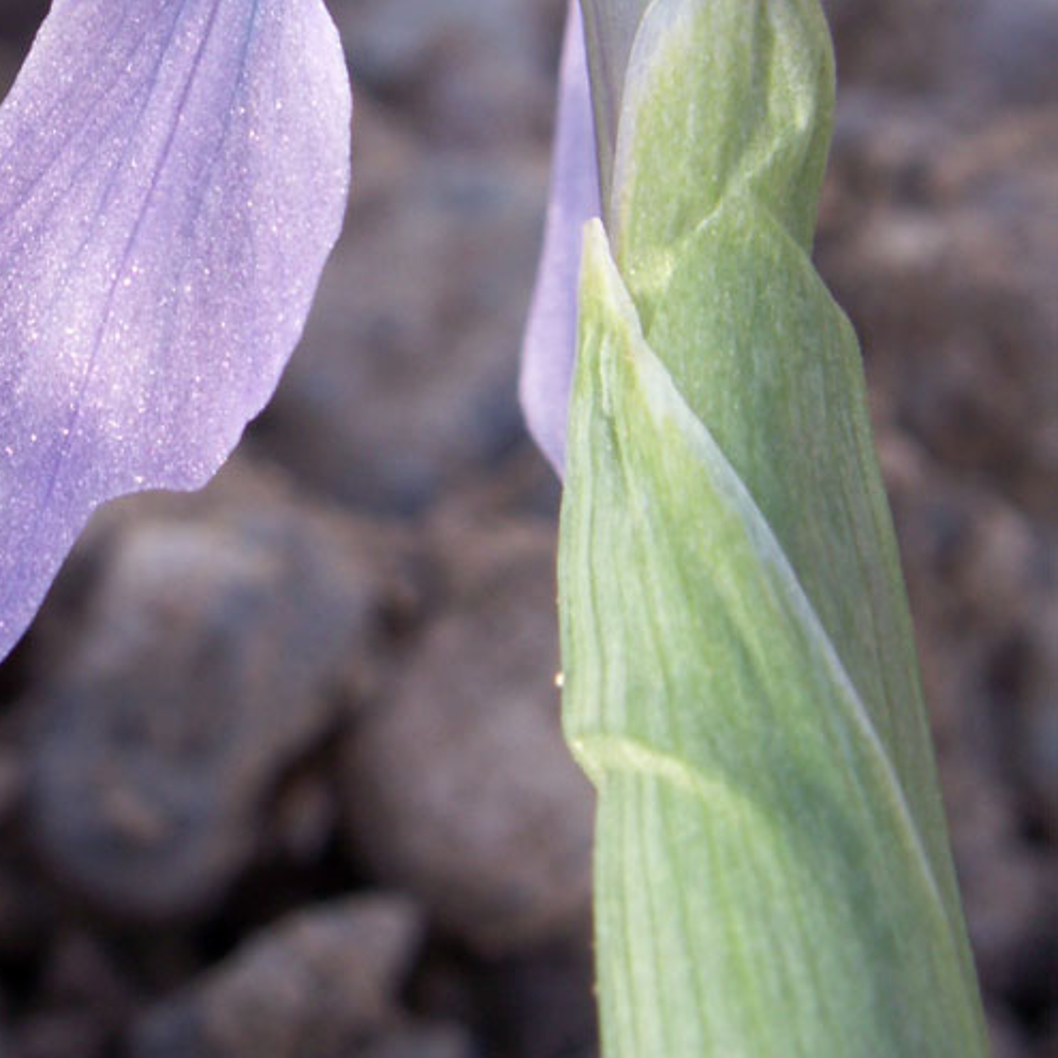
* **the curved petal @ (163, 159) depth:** 0.074 meters
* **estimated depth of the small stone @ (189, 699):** 0.099 meters
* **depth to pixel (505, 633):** 0.103 meters
